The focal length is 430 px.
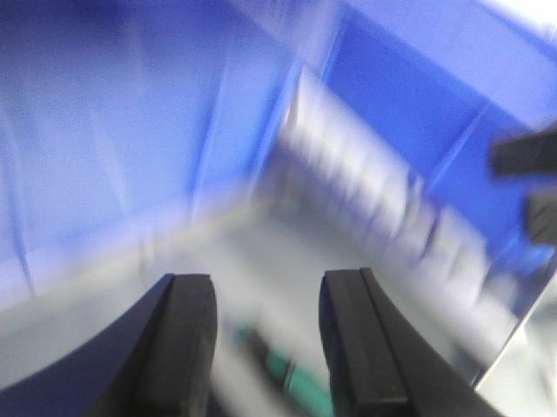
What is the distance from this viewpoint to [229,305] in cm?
34.1

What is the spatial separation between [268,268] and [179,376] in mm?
308

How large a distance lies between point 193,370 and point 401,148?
48.6 centimetres

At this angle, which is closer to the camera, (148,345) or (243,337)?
(148,345)

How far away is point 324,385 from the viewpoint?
311mm

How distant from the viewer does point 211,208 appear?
397mm

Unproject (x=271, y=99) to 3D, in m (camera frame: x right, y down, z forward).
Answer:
(0.001, -0.074, 0.354)

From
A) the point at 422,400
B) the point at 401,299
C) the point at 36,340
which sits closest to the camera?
the point at 422,400

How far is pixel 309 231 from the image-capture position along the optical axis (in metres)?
0.42

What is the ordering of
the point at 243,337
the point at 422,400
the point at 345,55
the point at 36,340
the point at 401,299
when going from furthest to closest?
the point at 345,55 > the point at 401,299 > the point at 243,337 > the point at 36,340 > the point at 422,400

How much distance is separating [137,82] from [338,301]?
0.21 meters

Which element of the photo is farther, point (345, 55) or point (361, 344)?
point (345, 55)

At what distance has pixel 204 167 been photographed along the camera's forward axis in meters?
0.36

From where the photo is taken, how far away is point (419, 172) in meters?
0.50

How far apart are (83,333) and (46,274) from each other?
51 mm

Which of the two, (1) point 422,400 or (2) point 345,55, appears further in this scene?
(2) point 345,55

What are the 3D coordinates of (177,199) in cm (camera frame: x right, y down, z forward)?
(-7.7, 0.9, 36.2)

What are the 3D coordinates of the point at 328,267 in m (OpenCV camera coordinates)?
(0.055, 0.073, 0.403)

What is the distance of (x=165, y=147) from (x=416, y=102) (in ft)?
1.08

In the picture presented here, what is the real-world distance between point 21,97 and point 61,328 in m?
0.16

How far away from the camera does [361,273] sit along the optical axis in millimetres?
103

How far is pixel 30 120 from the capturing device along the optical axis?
225mm

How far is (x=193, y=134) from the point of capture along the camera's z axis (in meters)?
0.32
